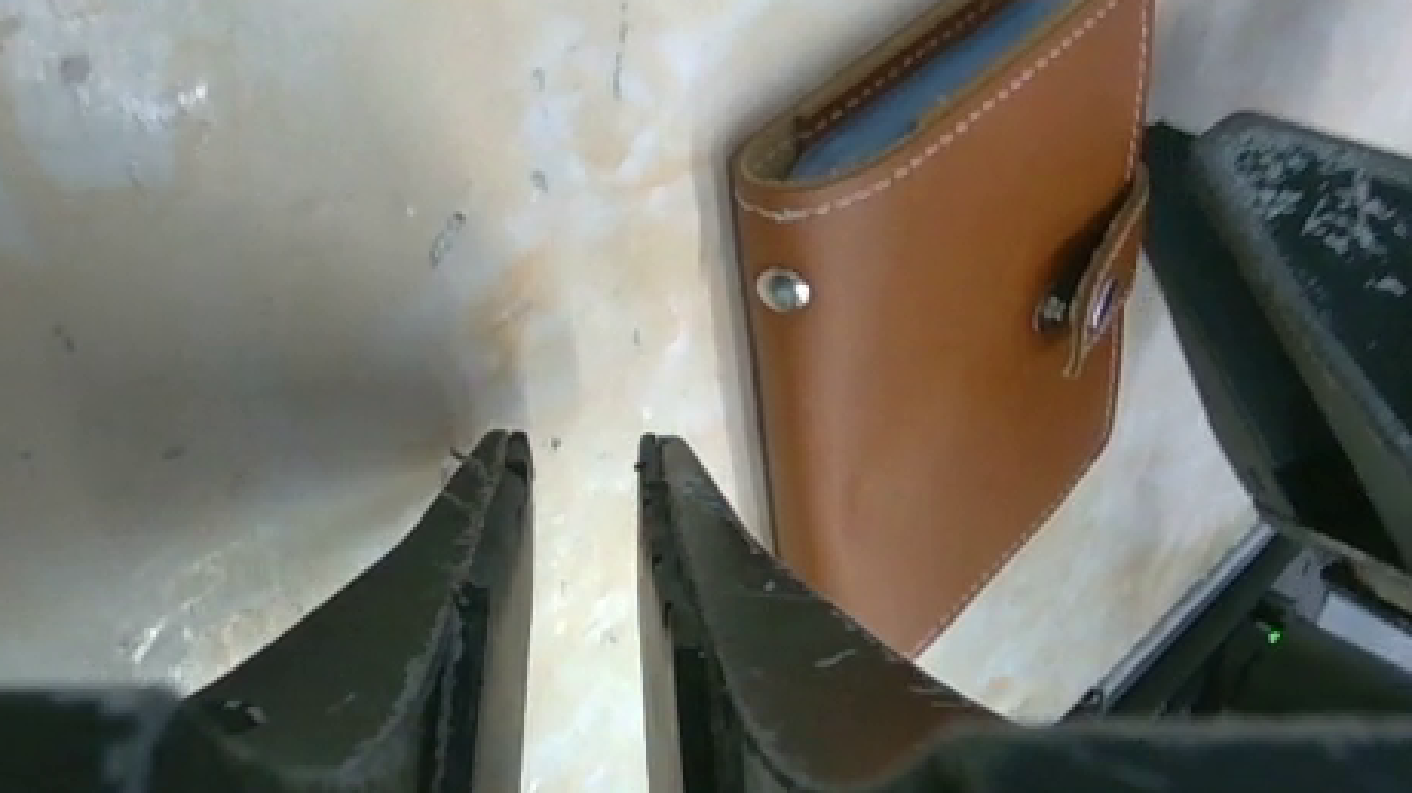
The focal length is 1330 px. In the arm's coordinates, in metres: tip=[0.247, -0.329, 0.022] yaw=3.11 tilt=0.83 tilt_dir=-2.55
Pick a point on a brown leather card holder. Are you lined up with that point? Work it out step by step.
Brown leather card holder: pixel (944, 188)
Spot straight below the gripper: (515, 428)
Gap right in the picture ≈ 0.060 m
Gap up in the picture ≈ 0.021 m
Picture right, in the arm's axes = (cos(yaw), sin(yaw)) = (cos(3.11), sin(3.11)) = (-1.000, 0.032)
Picture up, in the arm's axes = (-sin(yaw), cos(yaw)) = (-0.032, -1.000)
Move = gap right × picture right + gap up × picture up = 0.060 × (-1.000, 0.032) + 0.021 × (-0.032, -1.000) = (-0.061, -0.019) m
Target = tip + move = (0.247, -0.329) + (-0.061, -0.019) = (0.186, -0.348) m
Distance to move = √((-0.061)² + (-0.019)²) = 0.064 m
Lined up (within 0.02 m)? 0.064 ≥ 0.02, so no
